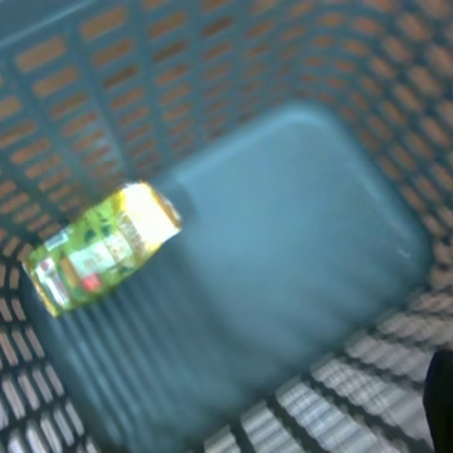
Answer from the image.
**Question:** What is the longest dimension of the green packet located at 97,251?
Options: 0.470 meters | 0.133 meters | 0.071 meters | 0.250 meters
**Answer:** 0.133 meters

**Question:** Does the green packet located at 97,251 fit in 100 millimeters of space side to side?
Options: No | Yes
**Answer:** Yes

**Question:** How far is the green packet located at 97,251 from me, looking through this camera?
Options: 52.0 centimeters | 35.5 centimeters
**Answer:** 35.5 centimeters

